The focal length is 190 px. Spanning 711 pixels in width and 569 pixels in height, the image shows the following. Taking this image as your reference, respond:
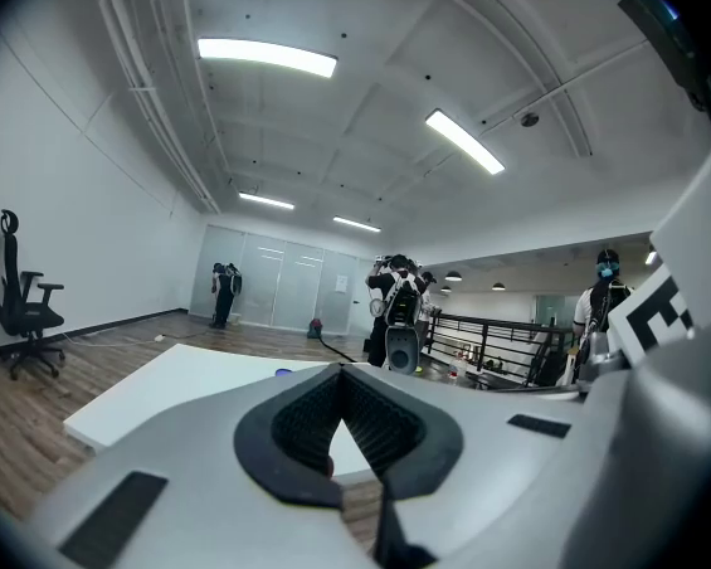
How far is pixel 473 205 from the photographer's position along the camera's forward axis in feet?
10.865

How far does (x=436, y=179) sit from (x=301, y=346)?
4260mm

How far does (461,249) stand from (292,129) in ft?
12.343

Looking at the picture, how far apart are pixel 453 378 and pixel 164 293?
528.3 centimetres

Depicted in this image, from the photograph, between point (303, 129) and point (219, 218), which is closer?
point (303, 129)

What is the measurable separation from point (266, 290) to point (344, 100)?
4221mm

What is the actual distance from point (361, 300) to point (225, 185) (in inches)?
188.77

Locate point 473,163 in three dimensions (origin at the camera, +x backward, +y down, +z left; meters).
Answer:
(-2.773, -2.119, -2.151)

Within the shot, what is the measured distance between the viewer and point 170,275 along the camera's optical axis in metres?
2.915

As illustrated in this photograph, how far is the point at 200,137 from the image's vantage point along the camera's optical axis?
206.3 cm

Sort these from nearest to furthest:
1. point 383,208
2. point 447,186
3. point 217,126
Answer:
point 217,126 → point 447,186 → point 383,208

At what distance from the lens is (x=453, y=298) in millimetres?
6826

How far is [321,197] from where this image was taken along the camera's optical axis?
4.576m

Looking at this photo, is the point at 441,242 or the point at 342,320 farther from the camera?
the point at 342,320

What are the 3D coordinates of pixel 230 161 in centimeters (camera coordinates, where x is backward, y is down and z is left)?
(-322.7, -273.1, 272.2)

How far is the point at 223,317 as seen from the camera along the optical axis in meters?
3.520

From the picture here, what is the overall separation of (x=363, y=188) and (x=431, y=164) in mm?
1651

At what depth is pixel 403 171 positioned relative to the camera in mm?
3263

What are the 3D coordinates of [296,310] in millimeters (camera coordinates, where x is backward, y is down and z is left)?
(-4702, 672, 1504)

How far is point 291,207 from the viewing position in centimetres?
365.8

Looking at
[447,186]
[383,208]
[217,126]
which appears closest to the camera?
[217,126]

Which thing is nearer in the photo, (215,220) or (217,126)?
(217,126)

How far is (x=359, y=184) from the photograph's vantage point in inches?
160.33
